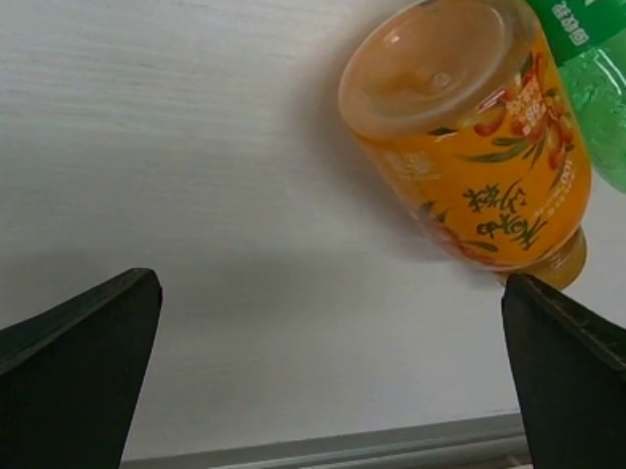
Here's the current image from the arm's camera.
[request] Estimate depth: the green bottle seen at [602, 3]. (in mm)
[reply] 182 mm
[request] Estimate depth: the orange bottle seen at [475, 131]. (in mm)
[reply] 163 mm
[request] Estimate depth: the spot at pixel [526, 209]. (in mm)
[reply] 186 mm
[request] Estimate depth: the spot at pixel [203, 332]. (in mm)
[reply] 242 mm
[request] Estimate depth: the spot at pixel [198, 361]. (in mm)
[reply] 246 mm
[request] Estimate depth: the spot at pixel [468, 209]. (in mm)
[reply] 185 mm
